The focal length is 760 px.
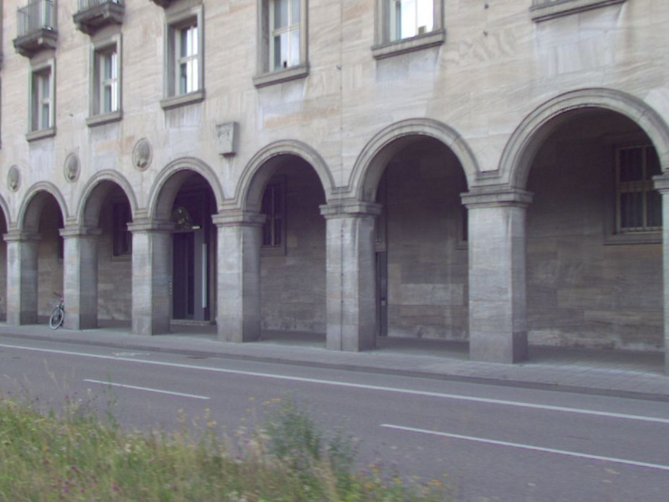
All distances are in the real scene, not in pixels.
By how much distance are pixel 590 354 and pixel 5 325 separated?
838 inches

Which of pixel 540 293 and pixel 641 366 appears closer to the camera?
pixel 641 366

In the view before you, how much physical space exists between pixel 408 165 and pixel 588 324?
6.07 meters

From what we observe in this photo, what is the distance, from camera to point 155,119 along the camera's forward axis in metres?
21.7

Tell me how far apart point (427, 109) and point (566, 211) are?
14.0ft

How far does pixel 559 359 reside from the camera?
15.9m

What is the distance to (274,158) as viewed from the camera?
18961mm

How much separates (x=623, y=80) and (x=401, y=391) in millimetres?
6634

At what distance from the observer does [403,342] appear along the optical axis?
1989 centimetres

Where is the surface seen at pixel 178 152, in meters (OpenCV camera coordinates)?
(-4.36, -2.67, 21.01)

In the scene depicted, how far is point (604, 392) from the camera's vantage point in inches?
480

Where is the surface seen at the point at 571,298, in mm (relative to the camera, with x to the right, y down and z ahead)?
(5322, 1047, 17880)

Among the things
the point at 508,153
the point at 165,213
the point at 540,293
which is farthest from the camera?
the point at 165,213

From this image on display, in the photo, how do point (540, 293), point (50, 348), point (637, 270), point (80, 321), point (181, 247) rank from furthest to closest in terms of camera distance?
point (181, 247) > point (80, 321) > point (50, 348) > point (540, 293) > point (637, 270)

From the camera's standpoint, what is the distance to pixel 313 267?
73.5 feet

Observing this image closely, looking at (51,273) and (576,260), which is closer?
(576,260)

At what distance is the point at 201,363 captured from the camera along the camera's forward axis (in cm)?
1648

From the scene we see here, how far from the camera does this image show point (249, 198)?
19.7 m

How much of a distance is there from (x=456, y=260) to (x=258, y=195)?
5303 mm

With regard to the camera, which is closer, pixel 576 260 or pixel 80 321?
pixel 576 260

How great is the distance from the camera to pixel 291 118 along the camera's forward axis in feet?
60.8

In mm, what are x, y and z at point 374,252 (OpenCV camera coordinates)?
(883, 36, 17716)

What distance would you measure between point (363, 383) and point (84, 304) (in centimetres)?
1363
